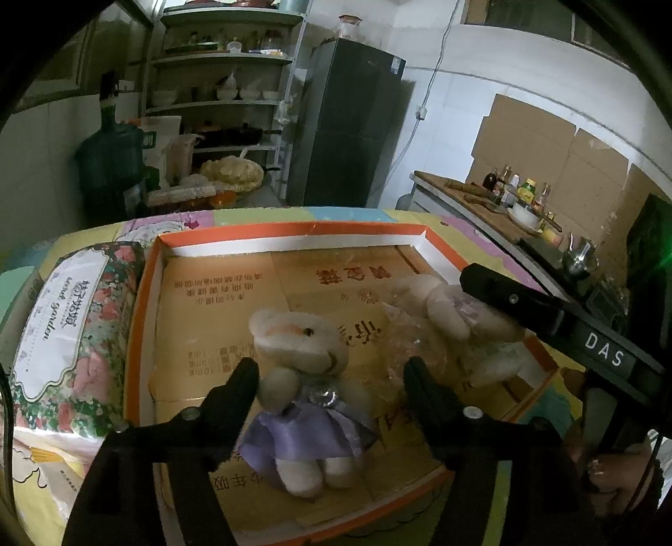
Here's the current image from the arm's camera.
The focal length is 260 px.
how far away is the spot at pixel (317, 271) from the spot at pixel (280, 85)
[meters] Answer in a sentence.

The Euclidean distance from the spot at pixel (280, 85) to the spot at pixel (317, 271) measures 1.968 m.

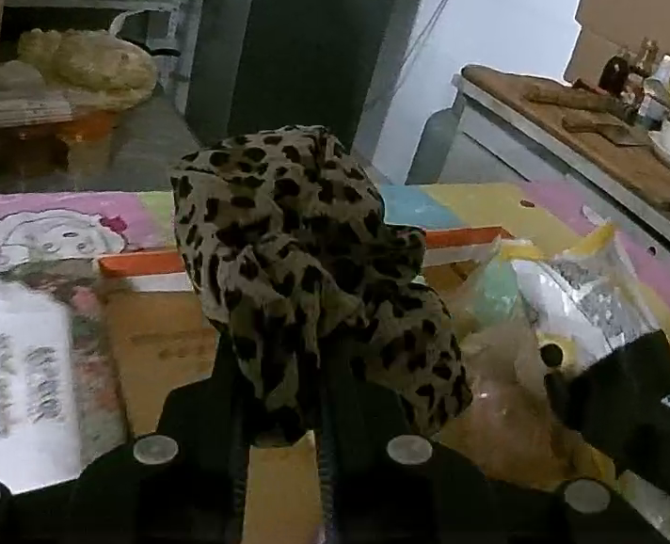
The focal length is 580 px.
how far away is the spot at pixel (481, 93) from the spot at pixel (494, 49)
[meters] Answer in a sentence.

The Euclidean distance from the spot at pixel (494, 49) to the spot at pixel (481, 93) measures 0.773 m.

